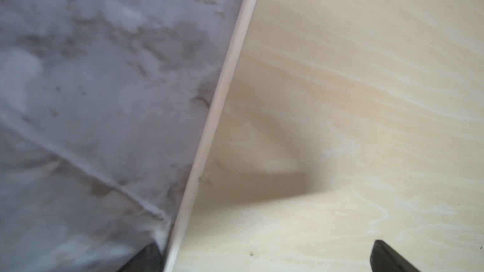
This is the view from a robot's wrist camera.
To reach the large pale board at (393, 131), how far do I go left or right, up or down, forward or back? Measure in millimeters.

80 to the right, 30 up, 57 forward

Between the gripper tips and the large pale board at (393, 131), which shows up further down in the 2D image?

the gripper tips

